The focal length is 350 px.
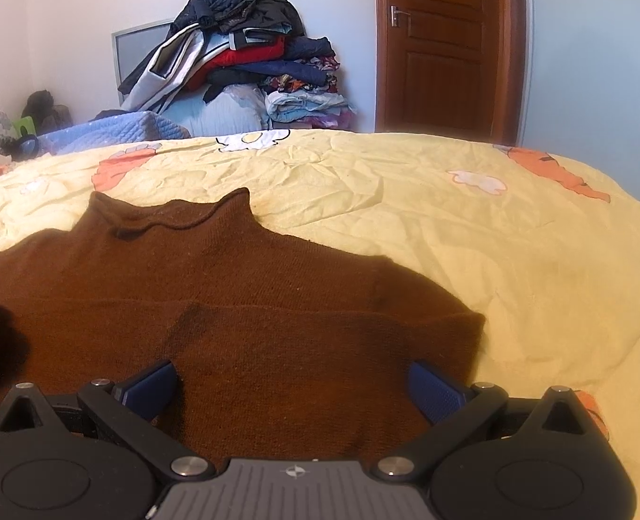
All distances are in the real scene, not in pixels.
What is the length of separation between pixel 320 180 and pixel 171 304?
195 mm

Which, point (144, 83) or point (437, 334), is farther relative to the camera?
point (144, 83)

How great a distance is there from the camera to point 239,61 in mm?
1510

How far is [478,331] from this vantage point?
15.4cm

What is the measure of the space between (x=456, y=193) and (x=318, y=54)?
5.861 feet

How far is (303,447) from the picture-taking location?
11.4cm

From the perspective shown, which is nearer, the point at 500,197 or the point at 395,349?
the point at 395,349

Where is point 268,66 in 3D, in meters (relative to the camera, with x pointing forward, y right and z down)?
(1.589, -0.247, -0.994)

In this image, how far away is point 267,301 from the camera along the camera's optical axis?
17.9 cm

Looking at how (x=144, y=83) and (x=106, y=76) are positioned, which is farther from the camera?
(x=106, y=76)

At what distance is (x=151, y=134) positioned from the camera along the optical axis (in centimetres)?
75.9

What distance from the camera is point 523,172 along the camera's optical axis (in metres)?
0.367

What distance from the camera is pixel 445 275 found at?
0.660 ft

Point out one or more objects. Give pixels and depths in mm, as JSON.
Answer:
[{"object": "brown sweater", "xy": [250, 304], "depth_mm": 177}, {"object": "yellow bedspread", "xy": [439, 228], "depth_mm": 248}]

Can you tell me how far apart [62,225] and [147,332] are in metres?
0.216

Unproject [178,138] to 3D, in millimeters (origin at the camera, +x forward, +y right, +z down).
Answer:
(841, -368, -328)

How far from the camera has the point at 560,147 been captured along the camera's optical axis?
0.838 metres

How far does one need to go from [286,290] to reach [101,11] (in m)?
2.709
